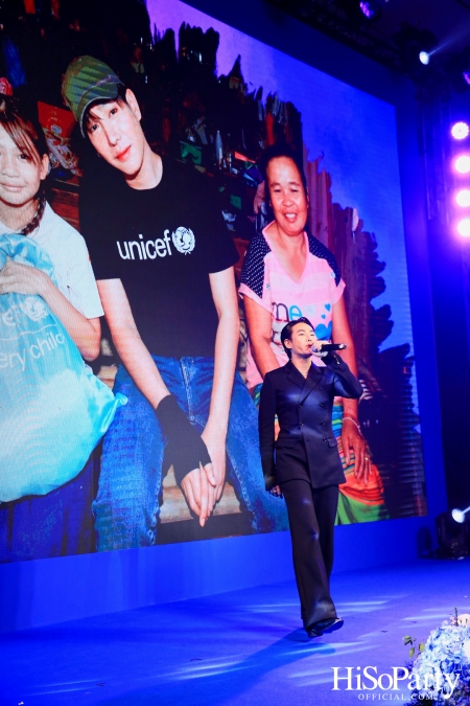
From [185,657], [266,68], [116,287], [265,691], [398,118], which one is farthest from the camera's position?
[398,118]

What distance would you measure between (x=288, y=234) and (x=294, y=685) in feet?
14.0

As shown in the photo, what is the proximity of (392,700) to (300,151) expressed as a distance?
5.03m

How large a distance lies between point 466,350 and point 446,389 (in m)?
0.42

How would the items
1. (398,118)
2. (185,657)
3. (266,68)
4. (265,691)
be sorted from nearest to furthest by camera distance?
(265,691) → (185,657) → (266,68) → (398,118)

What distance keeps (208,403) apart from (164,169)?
5.47 feet

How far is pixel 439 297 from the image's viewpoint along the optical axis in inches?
311

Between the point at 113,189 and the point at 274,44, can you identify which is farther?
the point at 274,44

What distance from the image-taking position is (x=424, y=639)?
3.42 metres

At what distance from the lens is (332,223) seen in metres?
6.96

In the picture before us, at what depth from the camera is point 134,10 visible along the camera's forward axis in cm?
556

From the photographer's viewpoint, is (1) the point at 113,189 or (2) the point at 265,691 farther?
(1) the point at 113,189

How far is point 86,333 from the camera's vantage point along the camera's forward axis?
4938mm

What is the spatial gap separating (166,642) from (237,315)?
2724mm

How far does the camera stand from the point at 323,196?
6.90m

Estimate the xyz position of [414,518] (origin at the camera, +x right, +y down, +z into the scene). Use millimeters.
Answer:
(1626, 1498, 7219)

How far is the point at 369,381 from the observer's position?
23.0 feet

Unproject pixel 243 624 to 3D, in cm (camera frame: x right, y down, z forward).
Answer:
(5, 141, 414)

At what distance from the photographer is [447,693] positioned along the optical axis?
67.3 inches

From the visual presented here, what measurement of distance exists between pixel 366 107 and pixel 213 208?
250cm

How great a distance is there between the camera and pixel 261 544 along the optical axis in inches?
228

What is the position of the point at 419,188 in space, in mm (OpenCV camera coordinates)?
(1843, -1640, 7953)

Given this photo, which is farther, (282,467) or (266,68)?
(266,68)
